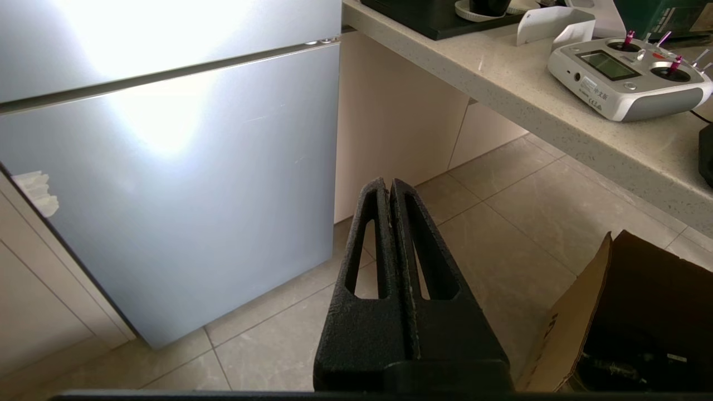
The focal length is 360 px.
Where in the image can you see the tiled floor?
[501, 222]

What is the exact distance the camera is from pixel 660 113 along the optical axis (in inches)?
18.44

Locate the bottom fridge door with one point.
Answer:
[167,195]

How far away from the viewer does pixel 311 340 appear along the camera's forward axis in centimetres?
109.2

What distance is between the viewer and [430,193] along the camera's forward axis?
5.086ft
